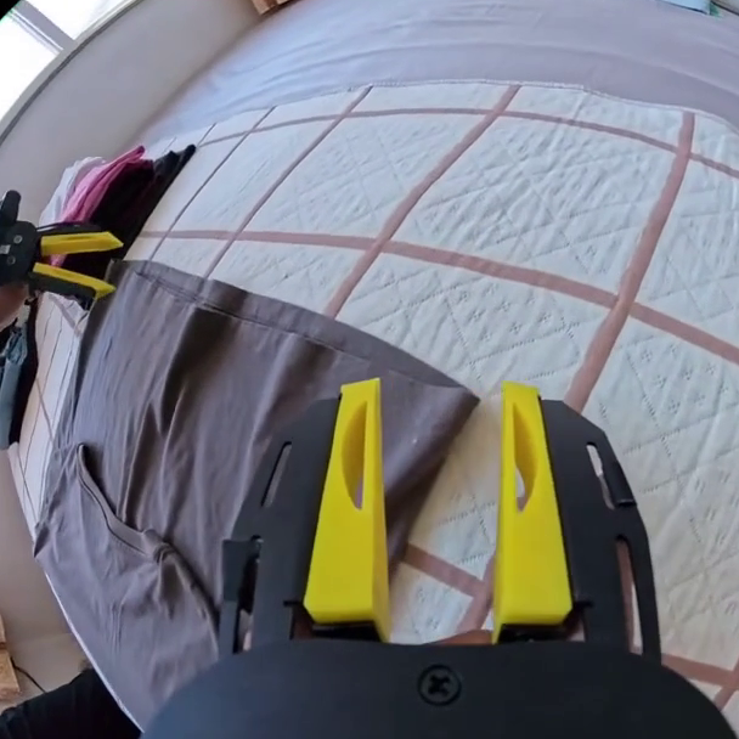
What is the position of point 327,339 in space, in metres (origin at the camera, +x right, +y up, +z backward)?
(-0.029, 0.021, -0.240)

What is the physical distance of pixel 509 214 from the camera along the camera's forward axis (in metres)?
0.22

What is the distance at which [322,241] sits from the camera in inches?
10.92

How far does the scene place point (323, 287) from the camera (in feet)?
0.85

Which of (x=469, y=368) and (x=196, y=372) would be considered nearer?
(x=469, y=368)

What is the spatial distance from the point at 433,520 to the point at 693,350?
18.5 cm

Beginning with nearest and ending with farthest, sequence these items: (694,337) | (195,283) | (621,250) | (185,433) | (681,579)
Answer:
(681,579), (694,337), (621,250), (185,433), (195,283)

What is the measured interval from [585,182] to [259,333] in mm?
274

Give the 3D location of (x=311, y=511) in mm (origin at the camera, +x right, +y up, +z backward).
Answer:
(-15, -32, -76)

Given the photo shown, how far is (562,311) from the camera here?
18.0 centimetres

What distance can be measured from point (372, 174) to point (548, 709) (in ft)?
1.12

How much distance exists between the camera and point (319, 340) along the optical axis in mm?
244

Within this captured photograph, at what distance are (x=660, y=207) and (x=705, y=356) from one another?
0.12 meters

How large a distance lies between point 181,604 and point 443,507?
0.24 metres

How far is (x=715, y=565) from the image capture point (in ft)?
0.31

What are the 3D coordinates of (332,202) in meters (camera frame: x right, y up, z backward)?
(-0.038, 0.148, -0.291)

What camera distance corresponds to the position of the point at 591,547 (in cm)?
5.4

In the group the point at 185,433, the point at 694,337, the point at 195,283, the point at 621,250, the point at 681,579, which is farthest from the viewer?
the point at 195,283

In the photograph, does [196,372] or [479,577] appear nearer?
[479,577]

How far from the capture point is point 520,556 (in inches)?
2.25

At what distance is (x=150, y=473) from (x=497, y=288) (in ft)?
1.11

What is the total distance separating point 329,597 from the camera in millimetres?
58
